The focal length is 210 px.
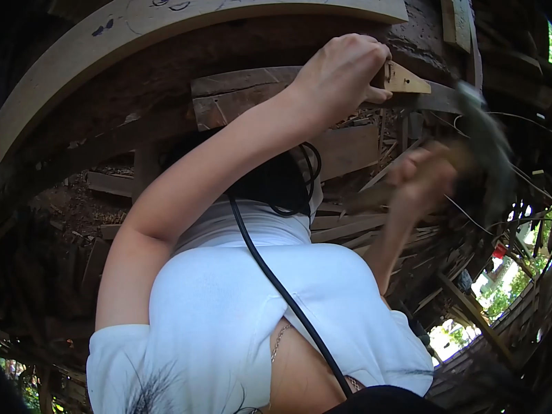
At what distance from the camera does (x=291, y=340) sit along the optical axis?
143 mm

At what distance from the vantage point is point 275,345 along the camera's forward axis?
13.5 centimetres

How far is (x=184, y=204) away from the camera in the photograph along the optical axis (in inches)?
6.70

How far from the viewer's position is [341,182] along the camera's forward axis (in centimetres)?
114.9

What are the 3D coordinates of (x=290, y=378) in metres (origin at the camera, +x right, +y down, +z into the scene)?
(0.009, 0.124, 0.115)

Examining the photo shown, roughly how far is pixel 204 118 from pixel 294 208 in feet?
0.670

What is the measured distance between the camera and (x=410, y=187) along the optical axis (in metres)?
0.187

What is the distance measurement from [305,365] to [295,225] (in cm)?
21.2

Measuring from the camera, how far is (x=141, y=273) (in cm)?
16.2

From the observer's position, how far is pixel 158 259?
0.575 feet

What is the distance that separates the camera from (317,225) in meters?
1.278

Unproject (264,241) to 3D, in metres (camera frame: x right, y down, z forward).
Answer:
(-0.014, 0.042, 0.254)

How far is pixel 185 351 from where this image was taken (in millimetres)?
101

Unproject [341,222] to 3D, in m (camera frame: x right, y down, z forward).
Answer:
(0.403, 0.096, 1.268)
